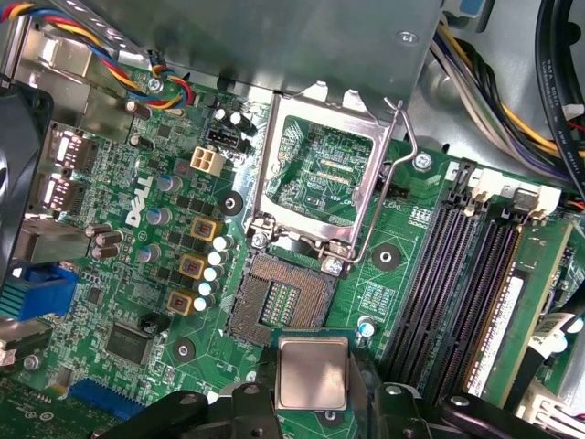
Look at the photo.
Input: Report the depth value at the spot at x=402, y=65.
Output: 10.8cm
Input: In terms of distance to the camera, which is greater: the spot at x=271, y=381 or the spot at x=143, y=29?
Output: the spot at x=143, y=29
Input: How much distance separates the camera from the spot at x=259, y=322?
Output: 16.7cm
Input: What's the camera depth reading for the spot at x=343, y=106?
Output: 13.3cm
Input: Order the spot at x=476, y=120 and the spot at x=253, y=344 by distance to the camera: which is closest?
Output: the spot at x=476, y=120
Input: Based on this photo, what's the distance between the spot at x=253, y=344 and the spot at x=271, y=381?
Output: 4.4cm
